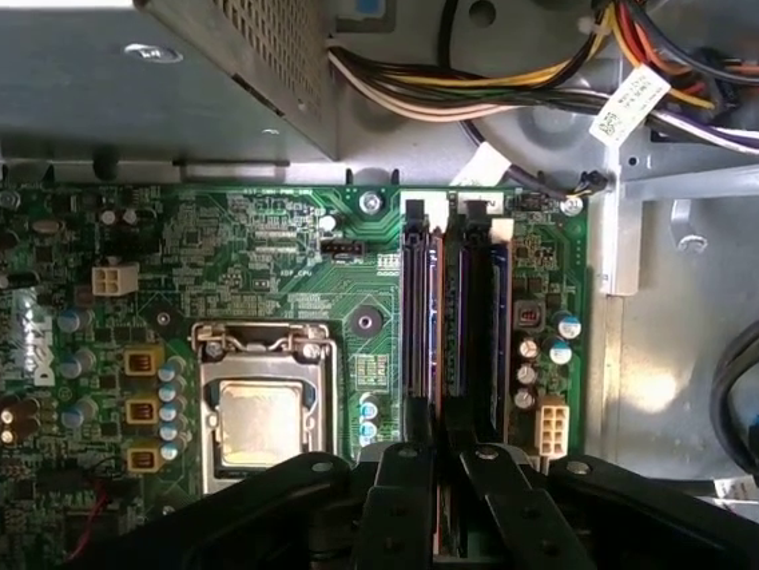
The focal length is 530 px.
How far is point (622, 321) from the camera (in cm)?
21.1
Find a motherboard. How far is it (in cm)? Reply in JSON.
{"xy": [173, 339], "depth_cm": 19.6}
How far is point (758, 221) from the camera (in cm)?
20.8
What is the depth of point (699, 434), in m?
0.214
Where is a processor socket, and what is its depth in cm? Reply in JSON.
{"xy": [267, 379], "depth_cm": 19.2}
